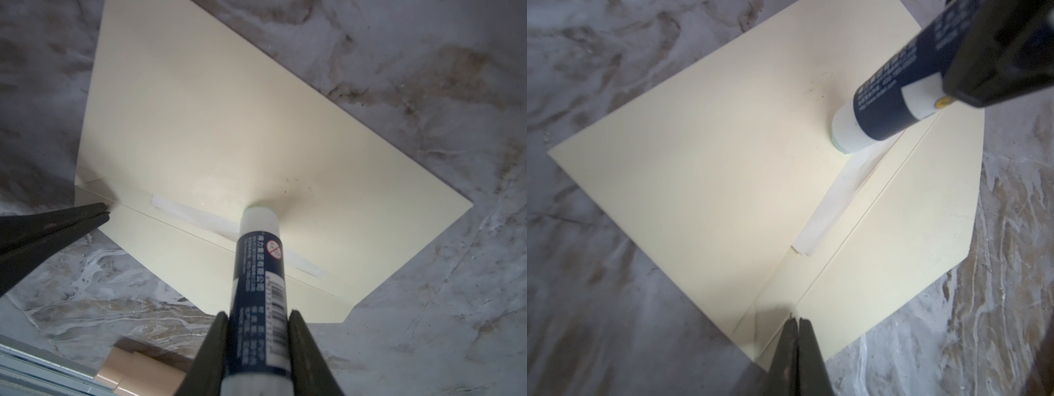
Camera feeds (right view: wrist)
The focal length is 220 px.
What is the distance between the camera and the surface at (652, 323)? Reply in plain English.
Answer: The camera's distance to the surface at (652, 323) comes out to 8 cm.
How far is the surface at (652, 323) located from the white strip at (833, 209)? Reply in plain English.
Answer: The distance from the surface at (652, 323) to the white strip at (833, 209) is 9 cm.
the surface at (954, 56) or the dark blue glue stick at (882, 106) nearer to camera
Reply in plain English.
Answer: Looking at the surface at (954, 56) and the dark blue glue stick at (882, 106), what sits nearer the lens is the surface at (954, 56).
Distance of the surface at (862, 290) from camera < 4 cm? Yes or no?
Answer: No.
In the actual world, the dark blue glue stick at (882, 106) is how far from the surface at (859, 183)? Reply in plain English.
Answer: The surface at (859, 183) lies at a distance from the dark blue glue stick at (882, 106) of about 4 cm.
Please give distance of the surface at (954, 56) from the surface at (652, 189). Reply in plain English.
Answer: The vector from the surface at (954, 56) to the surface at (652, 189) has a length of 11 cm.
Depth estimate for the white strip at (833, 209), please. Reply in plain English.
Answer: The range from the camera to the white strip at (833, 209) is 11 cm.
Tell me how far it is between the surface at (844, 47) and the surface at (862, 290). Reply in plain English.
Answer: The surface at (862, 290) lies at a distance from the surface at (844, 47) of about 13 cm.
